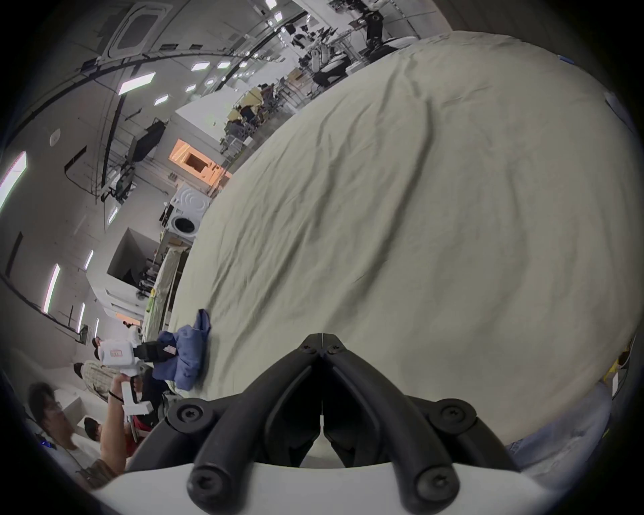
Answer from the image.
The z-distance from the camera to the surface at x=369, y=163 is 24.1 cm.
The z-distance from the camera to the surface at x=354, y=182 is 24.4 cm.
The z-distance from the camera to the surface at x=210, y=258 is 54.8 cm.
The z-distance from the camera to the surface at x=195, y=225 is 251.3 cm.
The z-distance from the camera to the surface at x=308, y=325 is 19.4 cm.
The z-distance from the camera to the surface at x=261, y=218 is 38.8 cm.
